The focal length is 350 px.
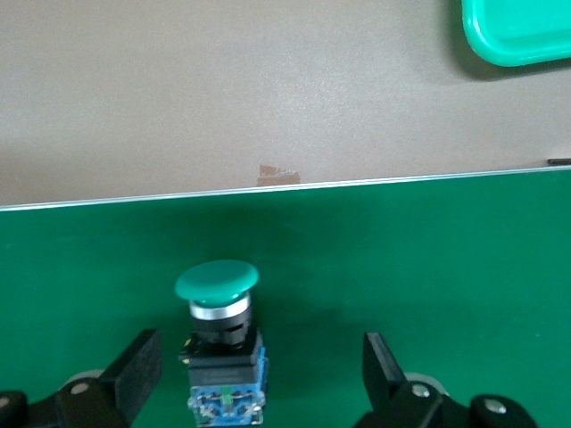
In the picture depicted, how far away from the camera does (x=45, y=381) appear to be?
0.630 feet

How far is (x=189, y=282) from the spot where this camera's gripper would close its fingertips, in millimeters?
46

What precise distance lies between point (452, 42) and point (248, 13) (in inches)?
5.41

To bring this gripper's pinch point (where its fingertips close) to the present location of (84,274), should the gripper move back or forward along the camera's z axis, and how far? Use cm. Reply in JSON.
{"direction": "forward", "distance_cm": 1.9}

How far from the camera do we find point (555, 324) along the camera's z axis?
0.181 m

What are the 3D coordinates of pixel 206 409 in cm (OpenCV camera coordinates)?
(-3.8, 9.2, 16.2)

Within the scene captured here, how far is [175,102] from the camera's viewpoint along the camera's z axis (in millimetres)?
238

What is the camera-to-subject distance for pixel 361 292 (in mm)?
181

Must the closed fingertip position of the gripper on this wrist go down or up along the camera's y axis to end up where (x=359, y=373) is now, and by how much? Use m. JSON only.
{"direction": "down", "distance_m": 0.026}

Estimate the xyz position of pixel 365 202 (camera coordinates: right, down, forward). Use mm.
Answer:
(39, -6, 174)

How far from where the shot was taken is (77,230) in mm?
179

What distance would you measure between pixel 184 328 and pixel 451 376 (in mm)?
147

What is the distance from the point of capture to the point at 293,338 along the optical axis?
18.5 centimetres

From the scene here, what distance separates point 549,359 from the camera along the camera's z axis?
18.4 cm

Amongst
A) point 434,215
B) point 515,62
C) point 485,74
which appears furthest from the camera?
point 485,74

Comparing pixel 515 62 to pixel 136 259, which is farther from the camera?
pixel 515 62

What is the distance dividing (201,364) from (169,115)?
16.7 centimetres

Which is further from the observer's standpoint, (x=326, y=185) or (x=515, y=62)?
(x=515, y=62)

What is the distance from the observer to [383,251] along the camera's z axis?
0.583 ft

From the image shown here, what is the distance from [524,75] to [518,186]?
108 millimetres

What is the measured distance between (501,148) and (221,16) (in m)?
0.212

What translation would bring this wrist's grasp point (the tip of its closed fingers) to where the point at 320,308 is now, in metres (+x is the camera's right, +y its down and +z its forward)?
(0.028, -0.011, 0.019)

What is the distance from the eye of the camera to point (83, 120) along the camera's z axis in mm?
241

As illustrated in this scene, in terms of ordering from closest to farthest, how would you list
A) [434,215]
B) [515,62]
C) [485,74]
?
[434,215] → [515,62] → [485,74]

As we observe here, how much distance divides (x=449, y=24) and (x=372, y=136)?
3.44 inches

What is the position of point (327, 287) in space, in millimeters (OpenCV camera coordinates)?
(21, 38, 181)

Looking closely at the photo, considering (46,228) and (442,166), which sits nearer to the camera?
(46,228)
